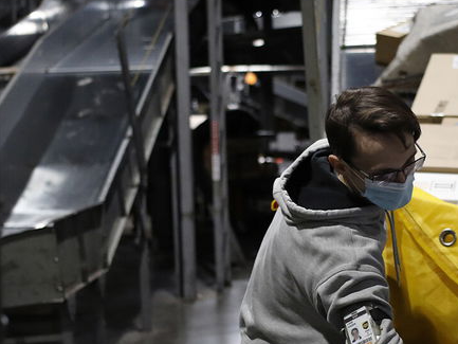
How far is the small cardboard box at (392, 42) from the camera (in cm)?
687.5
